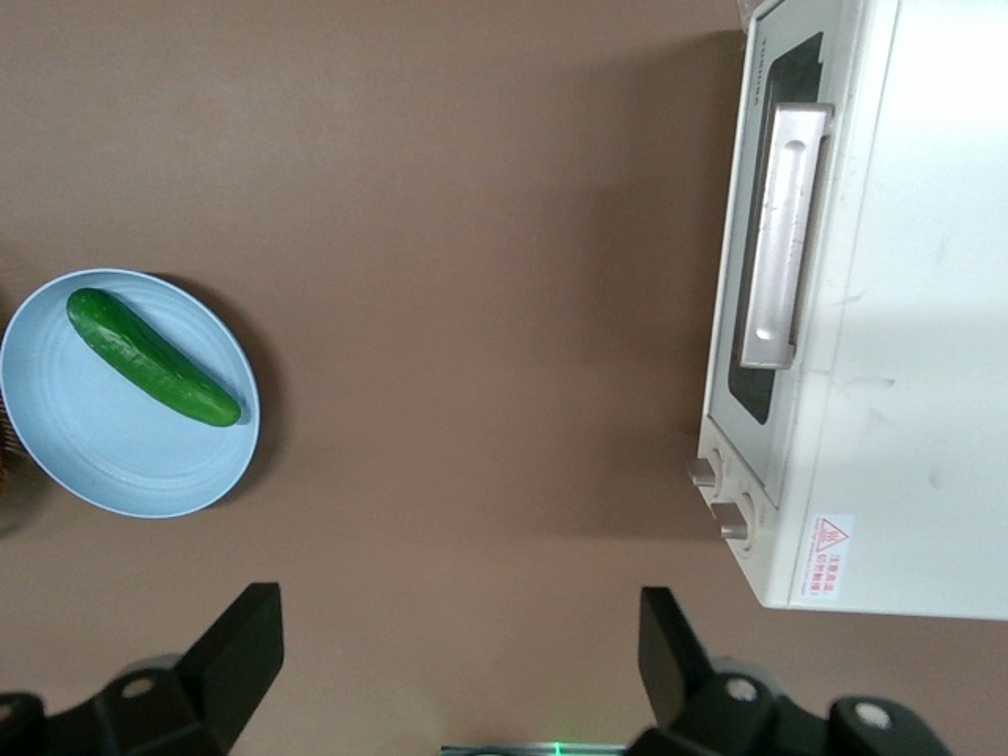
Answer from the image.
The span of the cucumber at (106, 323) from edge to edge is 1.7 inches.
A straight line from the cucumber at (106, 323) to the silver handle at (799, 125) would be 20.7 inches long.
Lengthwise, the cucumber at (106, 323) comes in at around 6.4 inches.
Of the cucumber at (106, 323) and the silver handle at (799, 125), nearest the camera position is the silver handle.
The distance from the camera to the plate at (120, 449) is 22.1 inches.
